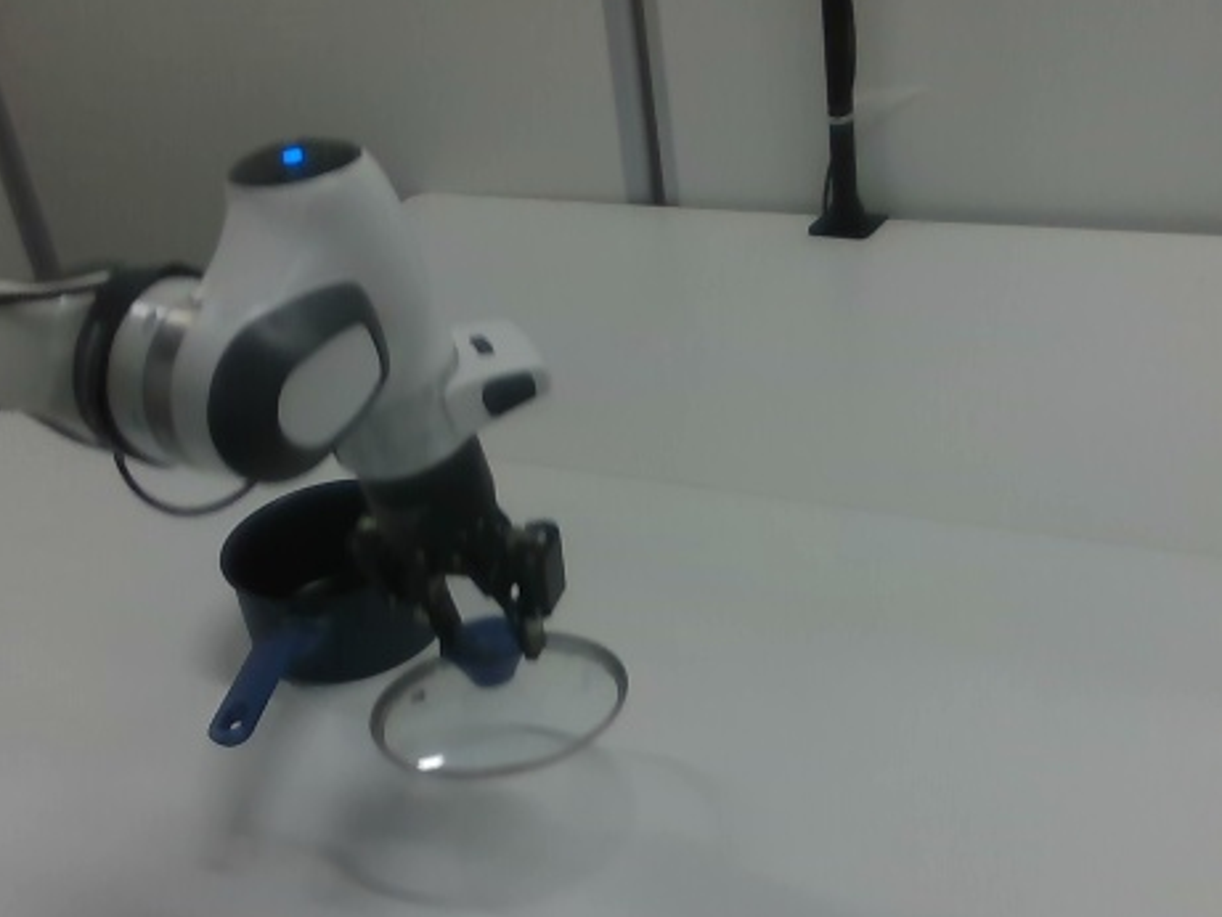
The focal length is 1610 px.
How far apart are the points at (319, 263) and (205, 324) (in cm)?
6.6
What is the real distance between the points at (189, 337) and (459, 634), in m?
0.337
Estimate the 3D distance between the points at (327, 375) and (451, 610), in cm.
28.2
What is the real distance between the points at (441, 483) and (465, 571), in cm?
7.8
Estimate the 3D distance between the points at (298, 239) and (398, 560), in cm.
28.9
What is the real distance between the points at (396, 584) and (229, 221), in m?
0.292
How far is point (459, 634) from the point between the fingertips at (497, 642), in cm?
2.7
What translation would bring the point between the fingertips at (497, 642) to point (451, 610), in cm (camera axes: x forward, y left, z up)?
-0.1, 2.9, 2.1
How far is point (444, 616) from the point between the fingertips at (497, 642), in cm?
3.9
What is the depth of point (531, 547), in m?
0.948
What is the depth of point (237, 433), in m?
0.777
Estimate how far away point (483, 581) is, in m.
0.978
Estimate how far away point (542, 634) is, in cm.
101.7
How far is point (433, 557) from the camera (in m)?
0.989
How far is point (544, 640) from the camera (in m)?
1.021
